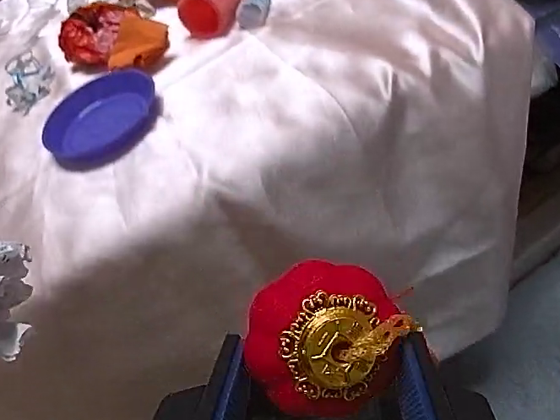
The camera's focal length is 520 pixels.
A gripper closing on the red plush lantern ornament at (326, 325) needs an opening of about 0.03m.
